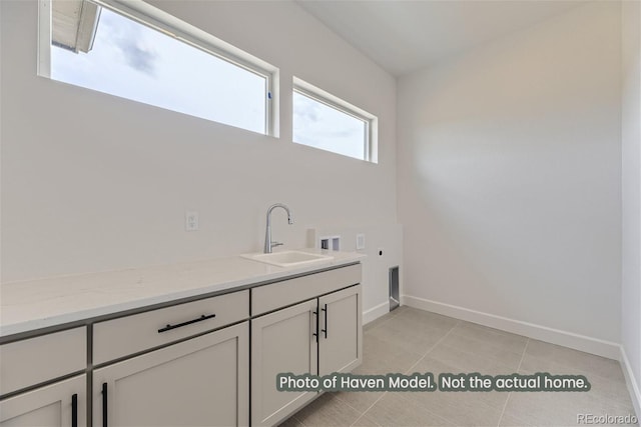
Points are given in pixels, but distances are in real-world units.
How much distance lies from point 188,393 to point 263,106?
1882 millimetres

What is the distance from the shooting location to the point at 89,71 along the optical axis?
1.34 meters

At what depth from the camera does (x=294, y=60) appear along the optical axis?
2.23 meters

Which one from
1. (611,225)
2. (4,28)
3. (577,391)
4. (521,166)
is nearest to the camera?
(4,28)

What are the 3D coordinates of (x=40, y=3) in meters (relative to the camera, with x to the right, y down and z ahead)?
(-1.25, -0.94, 1.20)

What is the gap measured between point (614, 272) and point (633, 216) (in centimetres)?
69

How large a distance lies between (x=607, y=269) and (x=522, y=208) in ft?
2.46

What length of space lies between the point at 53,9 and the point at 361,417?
2611mm

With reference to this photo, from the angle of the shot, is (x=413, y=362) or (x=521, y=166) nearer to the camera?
(x=413, y=362)

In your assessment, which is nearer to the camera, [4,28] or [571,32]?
[4,28]

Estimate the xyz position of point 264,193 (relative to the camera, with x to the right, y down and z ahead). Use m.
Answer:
(-0.41, -0.15, 1.99)

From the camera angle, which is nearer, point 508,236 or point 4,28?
point 4,28

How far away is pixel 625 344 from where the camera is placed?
200 centimetres

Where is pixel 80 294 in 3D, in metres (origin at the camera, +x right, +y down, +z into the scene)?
(-0.85, 0.29, 0.96)

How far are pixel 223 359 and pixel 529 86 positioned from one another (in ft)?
10.8

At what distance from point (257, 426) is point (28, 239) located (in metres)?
1.29

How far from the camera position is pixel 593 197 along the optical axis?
7.32 feet

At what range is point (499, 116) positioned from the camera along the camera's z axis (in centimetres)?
271

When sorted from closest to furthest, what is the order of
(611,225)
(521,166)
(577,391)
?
1. (577,391)
2. (611,225)
3. (521,166)

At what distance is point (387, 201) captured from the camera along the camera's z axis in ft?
10.8

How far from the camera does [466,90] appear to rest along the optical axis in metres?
2.91

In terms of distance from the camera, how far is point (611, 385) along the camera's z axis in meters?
1.81

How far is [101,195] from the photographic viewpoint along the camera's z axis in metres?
1.31
